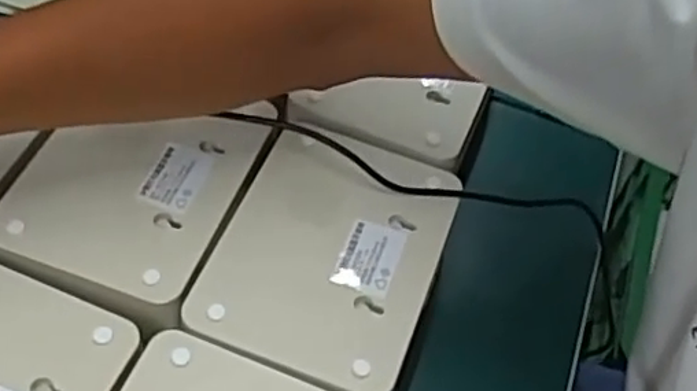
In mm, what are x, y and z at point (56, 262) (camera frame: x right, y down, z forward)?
(-135, 31, 376)

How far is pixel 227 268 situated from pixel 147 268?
0.037 meters

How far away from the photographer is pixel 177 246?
0.391m

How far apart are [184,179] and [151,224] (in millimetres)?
30

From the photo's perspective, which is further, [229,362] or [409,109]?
[409,109]

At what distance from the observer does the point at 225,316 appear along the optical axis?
0.371 metres

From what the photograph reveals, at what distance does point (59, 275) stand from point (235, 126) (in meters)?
0.116

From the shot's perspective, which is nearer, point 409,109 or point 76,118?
point 76,118

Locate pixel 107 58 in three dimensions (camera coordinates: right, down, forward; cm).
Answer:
(-10.5, -6.0, 35.4)

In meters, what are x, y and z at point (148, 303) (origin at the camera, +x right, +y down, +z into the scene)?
(-0.091, 0.050, 0.372)

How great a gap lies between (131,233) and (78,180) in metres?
0.043

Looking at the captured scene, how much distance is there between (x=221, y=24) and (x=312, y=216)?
10.4 cm

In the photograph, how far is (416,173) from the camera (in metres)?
0.432

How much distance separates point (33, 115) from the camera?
35.3 centimetres

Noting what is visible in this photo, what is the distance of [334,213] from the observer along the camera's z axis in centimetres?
41.3

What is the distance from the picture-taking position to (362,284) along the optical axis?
1.279 feet

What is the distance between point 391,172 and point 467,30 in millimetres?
108

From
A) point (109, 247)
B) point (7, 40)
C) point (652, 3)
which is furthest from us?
point (109, 247)

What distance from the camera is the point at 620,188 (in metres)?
0.484

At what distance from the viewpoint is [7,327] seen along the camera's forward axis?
354 millimetres

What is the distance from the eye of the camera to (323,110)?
45.1 centimetres

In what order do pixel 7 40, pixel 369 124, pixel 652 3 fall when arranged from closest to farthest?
pixel 652 3 < pixel 7 40 < pixel 369 124

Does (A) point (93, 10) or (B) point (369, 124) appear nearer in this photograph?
(A) point (93, 10)
